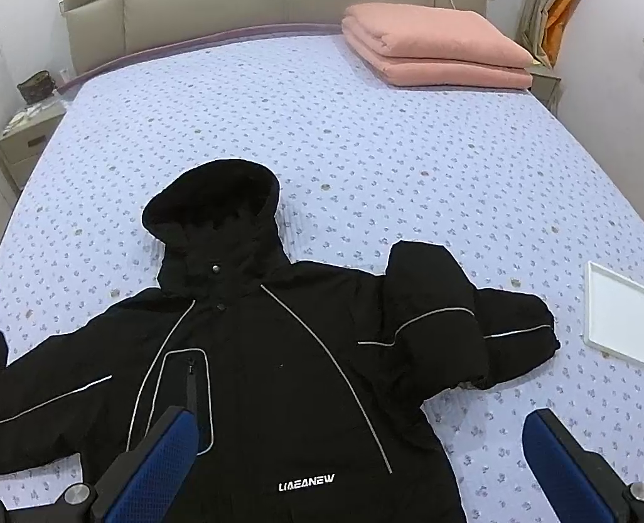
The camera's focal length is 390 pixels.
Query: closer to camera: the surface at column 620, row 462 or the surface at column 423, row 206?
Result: surface at column 620, row 462
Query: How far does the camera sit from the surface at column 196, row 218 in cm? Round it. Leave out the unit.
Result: 72
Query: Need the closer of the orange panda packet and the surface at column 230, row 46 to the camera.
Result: No orange panda packet in this image.
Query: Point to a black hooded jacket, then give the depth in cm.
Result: column 290, row 383, 54 centimetres
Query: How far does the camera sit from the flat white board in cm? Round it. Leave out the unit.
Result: 62
